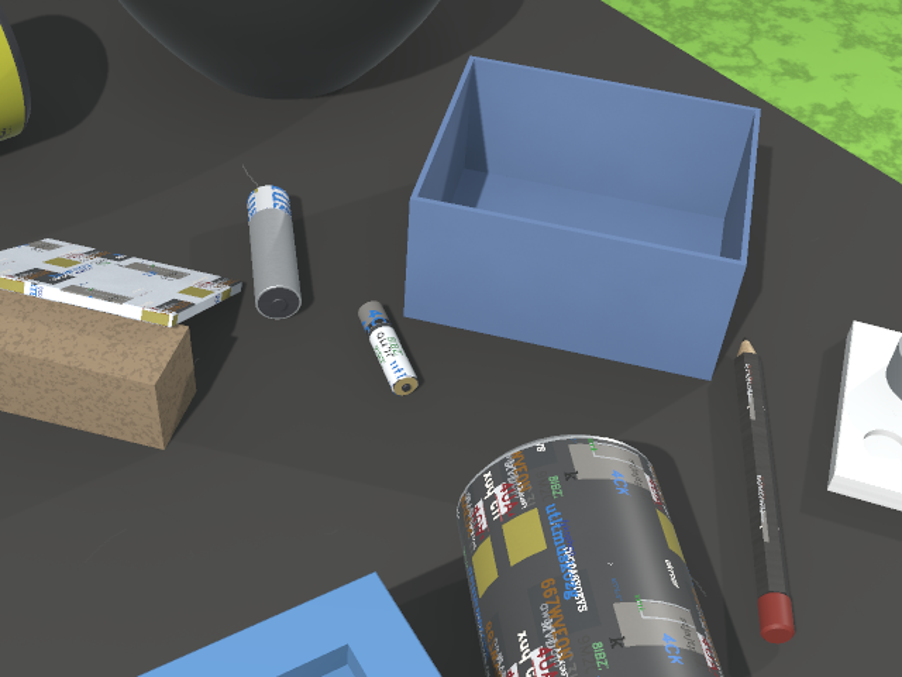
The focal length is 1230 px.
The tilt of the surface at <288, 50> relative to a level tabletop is 63°.
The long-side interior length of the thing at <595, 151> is 12.2 cm.
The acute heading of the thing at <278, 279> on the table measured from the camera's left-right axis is 80°.
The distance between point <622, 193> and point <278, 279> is 17.1 cm.
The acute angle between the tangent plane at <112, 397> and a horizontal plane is 90°.
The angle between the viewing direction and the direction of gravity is 45°.
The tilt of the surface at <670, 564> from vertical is 51°.
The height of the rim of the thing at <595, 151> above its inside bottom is 5.9 cm.
